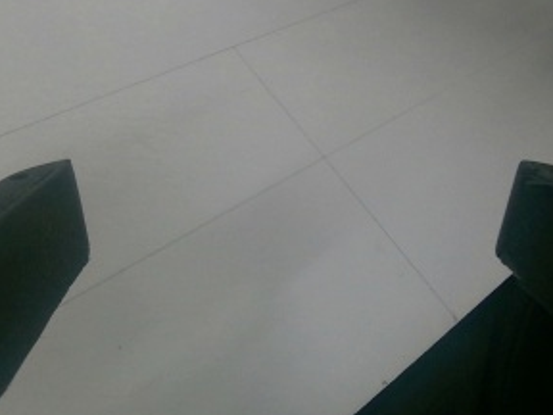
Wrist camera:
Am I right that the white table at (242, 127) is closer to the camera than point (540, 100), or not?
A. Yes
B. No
A
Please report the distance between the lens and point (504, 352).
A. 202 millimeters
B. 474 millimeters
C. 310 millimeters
A
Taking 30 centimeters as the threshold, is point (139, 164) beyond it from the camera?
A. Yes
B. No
B
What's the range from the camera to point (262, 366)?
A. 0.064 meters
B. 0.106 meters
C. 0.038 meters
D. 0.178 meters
D
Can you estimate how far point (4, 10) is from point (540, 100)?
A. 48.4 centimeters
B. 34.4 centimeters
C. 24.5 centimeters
B
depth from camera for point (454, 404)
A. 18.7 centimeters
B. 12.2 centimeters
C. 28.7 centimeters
A
